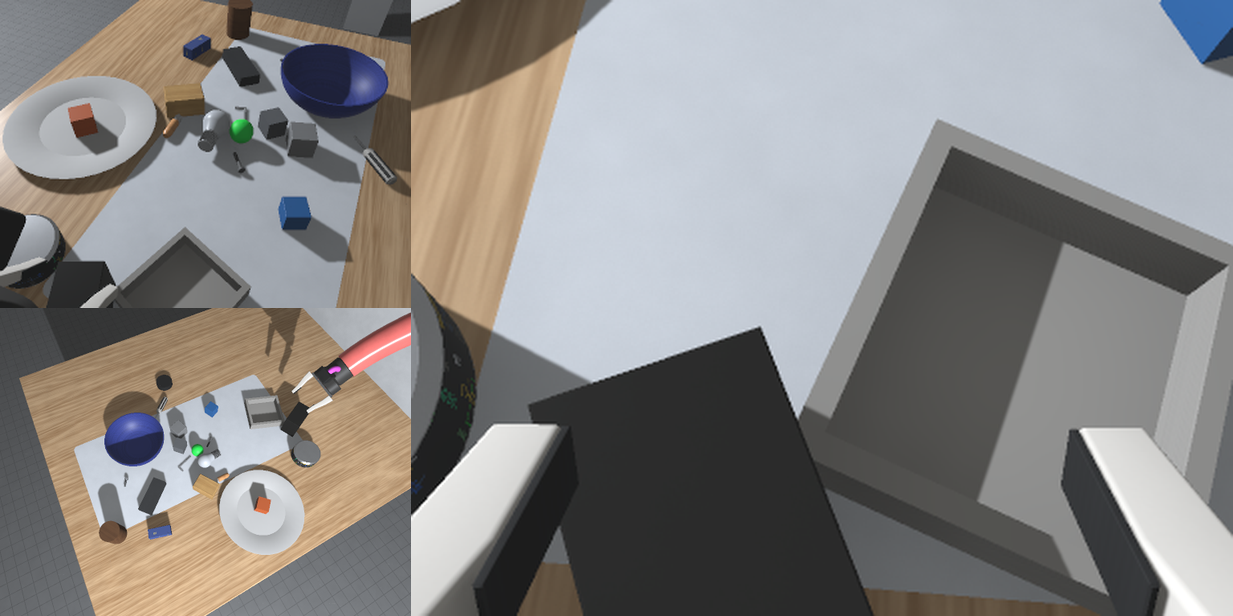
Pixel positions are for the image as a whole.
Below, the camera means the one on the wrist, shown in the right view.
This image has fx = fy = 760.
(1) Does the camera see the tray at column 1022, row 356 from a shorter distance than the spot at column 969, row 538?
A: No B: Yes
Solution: A
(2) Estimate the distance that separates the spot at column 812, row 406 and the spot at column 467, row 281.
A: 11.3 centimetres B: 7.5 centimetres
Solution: A
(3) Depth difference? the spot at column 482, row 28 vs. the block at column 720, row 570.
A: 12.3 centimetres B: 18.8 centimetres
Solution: A
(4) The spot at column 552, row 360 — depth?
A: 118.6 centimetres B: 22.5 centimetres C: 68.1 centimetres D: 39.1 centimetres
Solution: B
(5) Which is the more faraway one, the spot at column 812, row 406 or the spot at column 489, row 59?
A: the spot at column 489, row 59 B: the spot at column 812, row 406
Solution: A
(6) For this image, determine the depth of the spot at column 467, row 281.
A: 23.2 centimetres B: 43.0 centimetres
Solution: A
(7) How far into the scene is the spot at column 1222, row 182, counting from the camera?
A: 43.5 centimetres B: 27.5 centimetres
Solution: B
